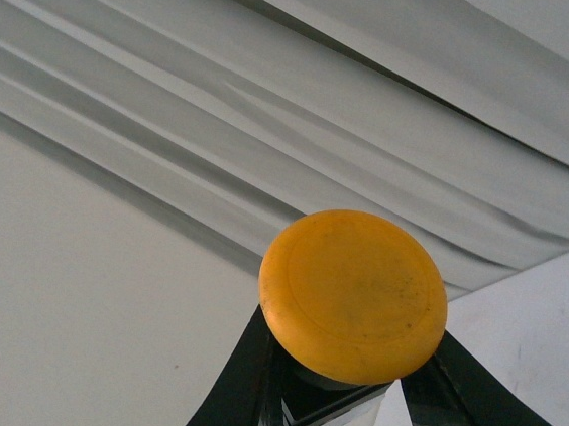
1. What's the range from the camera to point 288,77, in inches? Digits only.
17.7
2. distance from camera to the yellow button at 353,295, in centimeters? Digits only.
7.2
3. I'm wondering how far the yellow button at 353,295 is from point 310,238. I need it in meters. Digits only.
0.014
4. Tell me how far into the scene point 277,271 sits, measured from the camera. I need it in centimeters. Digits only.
7.4
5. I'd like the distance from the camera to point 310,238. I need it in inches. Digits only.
3.1
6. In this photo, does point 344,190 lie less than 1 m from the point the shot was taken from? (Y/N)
Y
